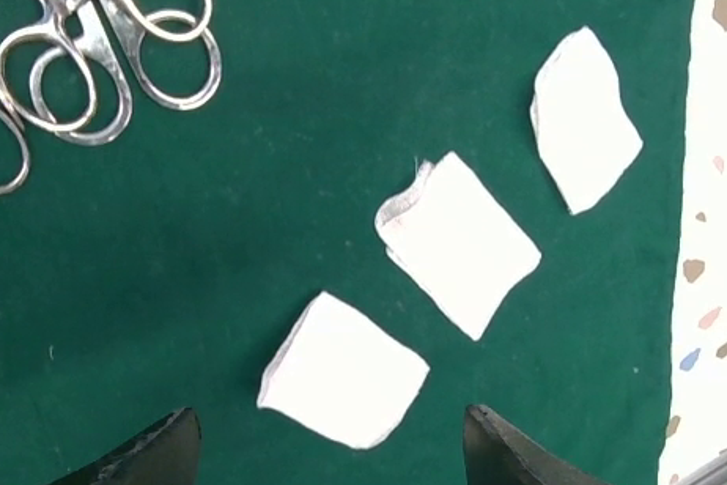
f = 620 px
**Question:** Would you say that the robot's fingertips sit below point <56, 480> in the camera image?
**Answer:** No.

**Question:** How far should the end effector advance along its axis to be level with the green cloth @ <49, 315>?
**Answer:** Roughly 4.6 centimeters ahead of the tips.

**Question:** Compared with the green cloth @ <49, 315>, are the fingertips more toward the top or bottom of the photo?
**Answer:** The fingertips are closer to the bottom edge than the green cloth @ <49, 315>.

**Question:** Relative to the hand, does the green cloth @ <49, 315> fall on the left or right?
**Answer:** Looks like left.

